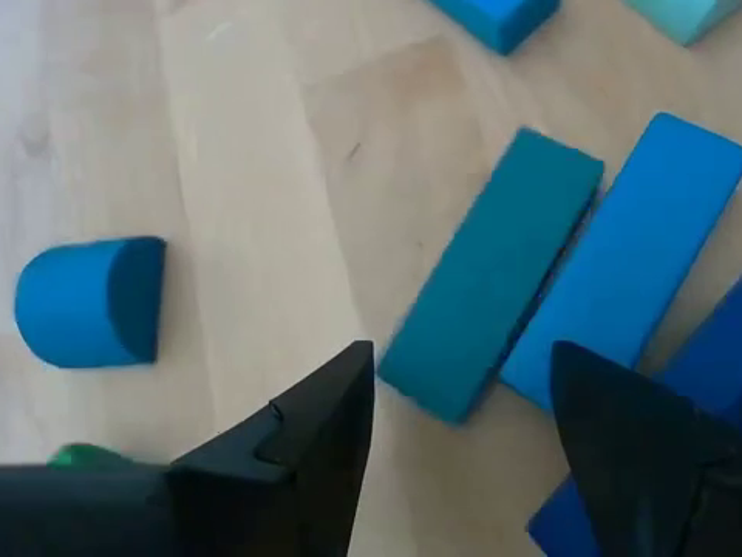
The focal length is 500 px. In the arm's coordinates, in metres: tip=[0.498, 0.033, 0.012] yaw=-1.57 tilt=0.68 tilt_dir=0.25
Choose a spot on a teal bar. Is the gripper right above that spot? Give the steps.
Teal bar: pixel (487, 302)
Spot straight below the gripper: (469, 373)
Offset right in the picture ≈ 0.005 m
Offset up in the picture ≈ 0.016 m
Picture right, in the arm's axes = (cos(yaw), sin(yaw)) = (cos(-1.57), sin(-1.57)) = (0.001, -1.000)
Picture up, in the arm's axes = (-sin(yaw), cos(yaw)) = (1.000, 0.001)
Move = offset right · picture right + offset up · picture up = 0.005 · (0.001, -1.000) + 0.016 · (1.000, 0.001) = (0.016, -0.005) m
New position = tip + move = (0.498, 0.033) + (0.016, -0.005) = (0.514, 0.028) m
Length of the move = √(0.016² + (-0.005)²) = 0.017 m
Lined up (within 0.02 m)? 0.017 < 0.02, so yes
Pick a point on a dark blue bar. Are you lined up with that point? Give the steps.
Dark blue bar: pixel (727, 348)
Spot straight below the gripper: (469, 373)
Offset right in the picture ≈ 0.053 m
Offset up in the picture ≈ 0.003 m
Picture right, in the arm's axes = (cos(yaw), sin(yaw)) = (cos(-1.57), sin(-1.57)) = (0.001, -1.000)
Picture up, in the arm's axes = (-sin(yaw), cos(yaw)) = (1.000, 0.001)
Move = offset right · picture right + offset up · picture up = 0.053 · (0.001, -1.000) + 0.003 · (1.000, 0.001) = (0.003, -0.053) m
New position = tip + move = (0.498, 0.033) + (0.003, -0.053) = (0.501, -0.020) m
Length of the move = √(0.003² + (-0.053)²) = 0.053 m
Lined up (within 0.02 m)? 0.053 ≥ 0.02, so no
